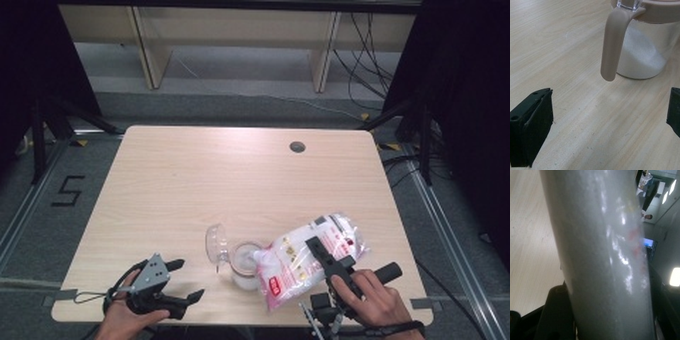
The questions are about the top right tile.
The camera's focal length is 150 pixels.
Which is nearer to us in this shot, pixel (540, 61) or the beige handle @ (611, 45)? the beige handle @ (611, 45)
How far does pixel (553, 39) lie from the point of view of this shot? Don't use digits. twenty-four centimetres
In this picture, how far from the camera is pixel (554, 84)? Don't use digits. nineteen centimetres
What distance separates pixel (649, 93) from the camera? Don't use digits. eighteen centimetres
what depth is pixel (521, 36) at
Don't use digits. twenty-four centimetres
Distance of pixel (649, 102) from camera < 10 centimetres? no
